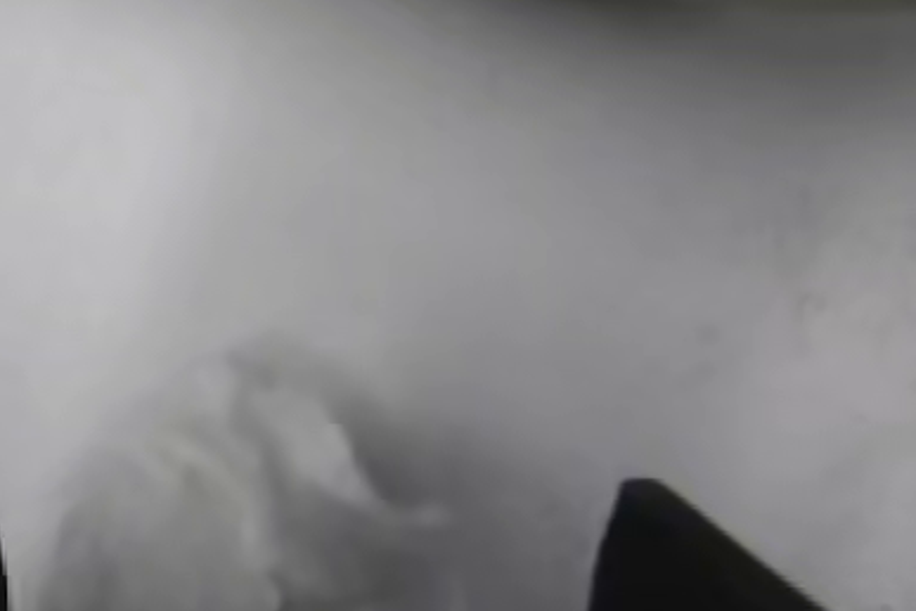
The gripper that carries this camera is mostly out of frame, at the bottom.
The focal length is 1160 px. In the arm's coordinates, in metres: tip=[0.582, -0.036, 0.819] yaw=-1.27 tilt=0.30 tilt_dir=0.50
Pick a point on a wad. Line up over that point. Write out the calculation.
Wad: pixel (256, 541)
Spot straight below the gripper: (318, 472)
Error right in the image ~ -0.008 m
Error up in the image ~ -0.010 m
Image right, in the arm's axes = (cos(yaw), sin(yaw)) = (cos(-1.27), sin(-1.27)) = (0.296, -0.955)
Image up, in the arm's axes = (-sin(yaw), cos(yaw)) = (0.955, 0.296)
Move = error right * image right + error up * image up = -0.008 * (0.296, -0.955) + (-0.010) * (0.955, 0.296) = (-0.012, 0.005) m
Target = tip + move = (0.582, -0.036) + (-0.012, 0.005) = (0.570, -0.031) m
Distance to move = sqrt((-0.012)**2 + 0.005**2) = 0.013 m
Lined up to begin with (within 0.02 m)? 0.013 < 0.02, so yes
